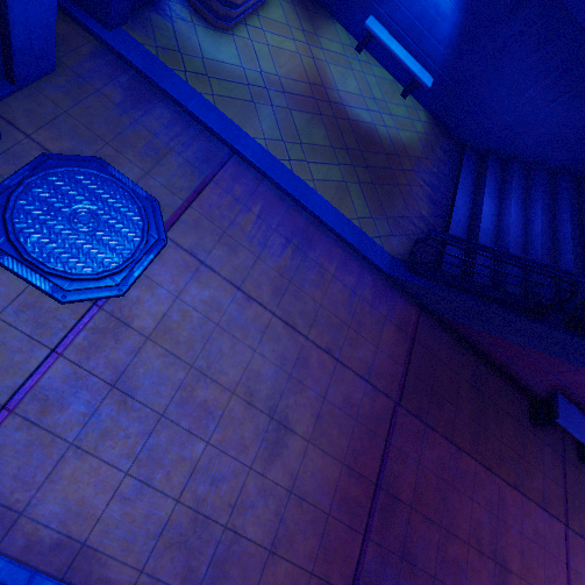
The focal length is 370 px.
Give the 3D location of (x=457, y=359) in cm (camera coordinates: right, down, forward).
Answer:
(352, 141, 816)

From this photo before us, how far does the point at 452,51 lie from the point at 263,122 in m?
6.21

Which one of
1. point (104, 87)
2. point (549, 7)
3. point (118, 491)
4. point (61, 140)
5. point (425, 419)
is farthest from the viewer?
point (549, 7)

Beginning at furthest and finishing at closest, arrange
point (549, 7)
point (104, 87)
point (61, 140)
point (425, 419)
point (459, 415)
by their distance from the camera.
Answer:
point (549, 7), point (459, 415), point (425, 419), point (104, 87), point (61, 140)

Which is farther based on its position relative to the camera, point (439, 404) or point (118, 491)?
point (439, 404)

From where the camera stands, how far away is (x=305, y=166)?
292 inches

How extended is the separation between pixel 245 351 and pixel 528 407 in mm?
7208

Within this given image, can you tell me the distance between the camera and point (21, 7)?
4058 millimetres

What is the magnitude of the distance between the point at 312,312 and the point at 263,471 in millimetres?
2546

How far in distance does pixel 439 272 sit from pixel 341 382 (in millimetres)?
3228

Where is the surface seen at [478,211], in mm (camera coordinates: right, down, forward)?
(4904, -2182, 9760)

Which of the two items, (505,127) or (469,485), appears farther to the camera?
(505,127)

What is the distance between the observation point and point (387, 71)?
10.5m

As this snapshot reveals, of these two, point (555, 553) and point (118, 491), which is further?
point (555, 553)

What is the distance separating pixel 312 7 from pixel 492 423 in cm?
1116

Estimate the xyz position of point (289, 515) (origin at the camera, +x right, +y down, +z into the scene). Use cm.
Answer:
(-5, 298, 527)

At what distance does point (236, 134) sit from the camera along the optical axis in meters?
6.69

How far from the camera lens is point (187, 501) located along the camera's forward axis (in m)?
4.68

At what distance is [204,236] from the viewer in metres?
5.85

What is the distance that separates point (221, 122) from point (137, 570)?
6.55m

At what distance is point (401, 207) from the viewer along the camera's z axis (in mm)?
8710

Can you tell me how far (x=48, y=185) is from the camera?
15.6 ft

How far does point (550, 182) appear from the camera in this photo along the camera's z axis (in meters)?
10.8
